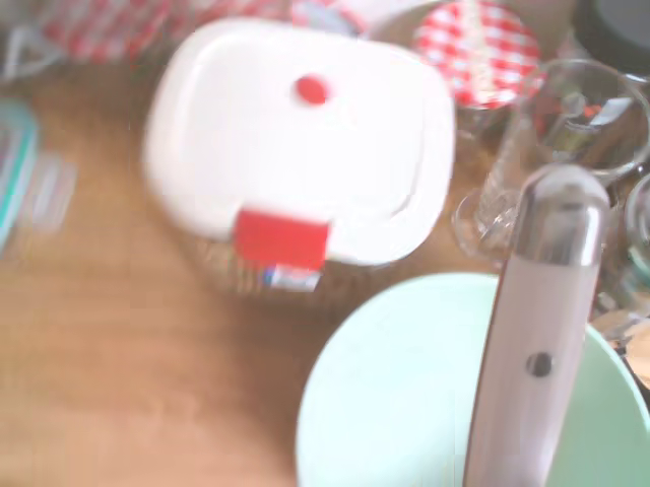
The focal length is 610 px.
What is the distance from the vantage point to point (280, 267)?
1.051 ft

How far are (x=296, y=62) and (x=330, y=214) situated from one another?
0.10 metres

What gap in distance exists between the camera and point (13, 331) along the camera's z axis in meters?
0.41

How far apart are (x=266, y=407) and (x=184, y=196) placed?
0.17 metres

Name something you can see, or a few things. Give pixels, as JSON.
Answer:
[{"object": "slim silver fork", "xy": [534, 335]}]

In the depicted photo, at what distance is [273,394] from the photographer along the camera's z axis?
416 mm

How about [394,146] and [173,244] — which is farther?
[173,244]

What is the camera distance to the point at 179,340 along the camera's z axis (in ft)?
1.39

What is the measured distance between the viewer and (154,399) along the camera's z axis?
0.41 metres

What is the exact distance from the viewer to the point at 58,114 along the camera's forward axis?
18.78 inches

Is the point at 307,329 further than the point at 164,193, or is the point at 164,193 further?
the point at 307,329

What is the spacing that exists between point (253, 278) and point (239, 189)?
0.473ft

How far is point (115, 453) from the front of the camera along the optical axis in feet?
1.28

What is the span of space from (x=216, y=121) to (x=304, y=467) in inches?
7.56

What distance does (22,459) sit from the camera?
15.14 inches

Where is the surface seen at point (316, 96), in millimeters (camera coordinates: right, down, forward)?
(-9, -82, 332)

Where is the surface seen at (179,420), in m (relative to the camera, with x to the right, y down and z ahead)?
(-0.102, 0.114, 0.403)
